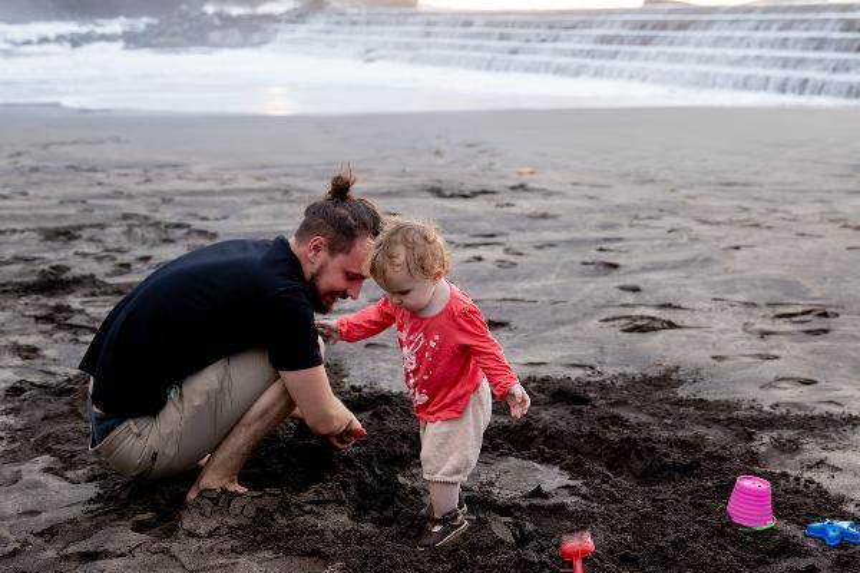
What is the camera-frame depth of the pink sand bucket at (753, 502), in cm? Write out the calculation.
Edges: (751, 475), (751, 529)
Actual size across the line of sight ~ 15.4 cm
Size in the image = 529 - 475 = 54 px
Focal length ~ 990 px
Depth = focal length * actual size / size in the image = 990 * 15.4 / 54 = 282.3 cm
